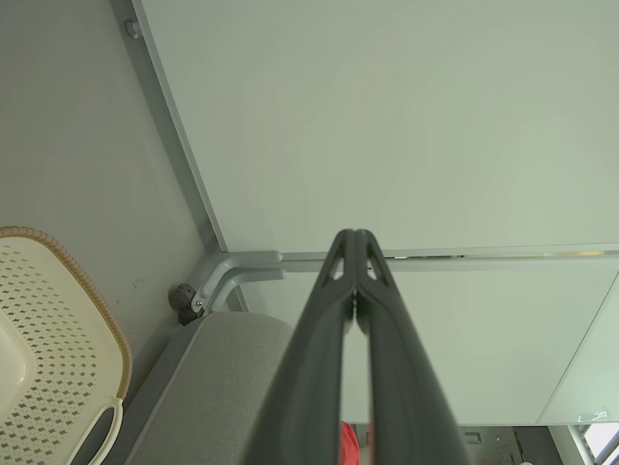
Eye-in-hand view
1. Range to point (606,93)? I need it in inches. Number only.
21.7
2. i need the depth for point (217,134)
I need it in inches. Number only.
29.3
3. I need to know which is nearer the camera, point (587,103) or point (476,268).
point (587,103)
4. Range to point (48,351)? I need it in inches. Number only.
19.2
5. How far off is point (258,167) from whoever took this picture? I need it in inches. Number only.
30.6
